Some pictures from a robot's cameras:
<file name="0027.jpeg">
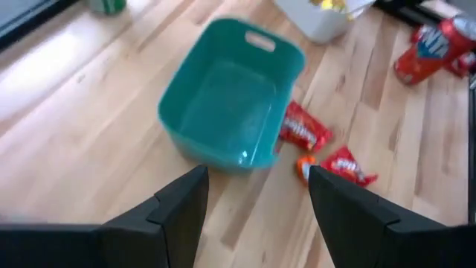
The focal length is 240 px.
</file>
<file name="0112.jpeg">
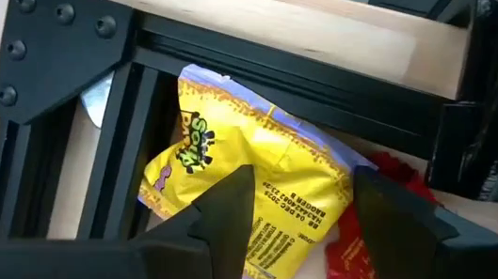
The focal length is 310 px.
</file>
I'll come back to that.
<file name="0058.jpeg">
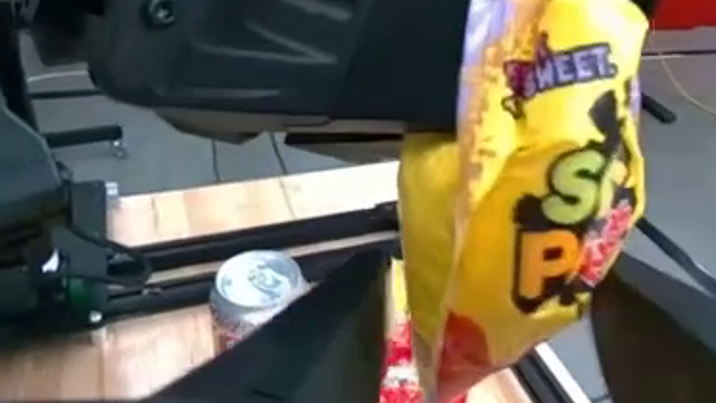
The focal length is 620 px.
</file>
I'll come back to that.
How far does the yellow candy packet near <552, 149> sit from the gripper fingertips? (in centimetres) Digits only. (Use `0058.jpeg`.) 3.4
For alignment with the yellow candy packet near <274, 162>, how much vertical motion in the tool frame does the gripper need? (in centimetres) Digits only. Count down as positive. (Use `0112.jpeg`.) -0.9
